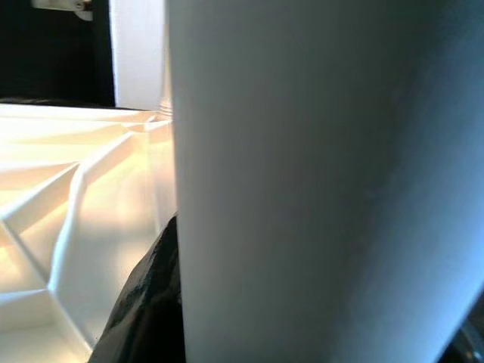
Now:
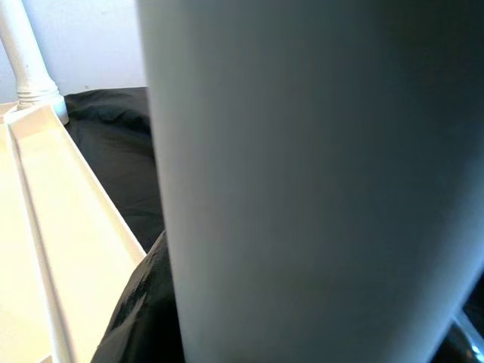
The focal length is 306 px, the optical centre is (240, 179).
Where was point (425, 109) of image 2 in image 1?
out of view
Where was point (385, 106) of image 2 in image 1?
out of view
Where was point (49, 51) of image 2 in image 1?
hidden
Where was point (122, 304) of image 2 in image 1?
on the gripper
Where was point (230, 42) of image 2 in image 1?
out of view
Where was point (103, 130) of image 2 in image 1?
hidden
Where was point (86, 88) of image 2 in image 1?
hidden
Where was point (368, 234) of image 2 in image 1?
out of view
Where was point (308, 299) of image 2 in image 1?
out of view
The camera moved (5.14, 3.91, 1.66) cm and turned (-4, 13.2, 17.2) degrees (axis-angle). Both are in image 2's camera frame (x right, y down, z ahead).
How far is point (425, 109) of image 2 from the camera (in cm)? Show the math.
Match in image 1: out of view, so can't triangulate
Estimated depth: about 4.5 cm
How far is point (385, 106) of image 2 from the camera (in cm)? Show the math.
Match in image 1: out of view, so can't triangulate
Estimated depth: about 4.5 cm
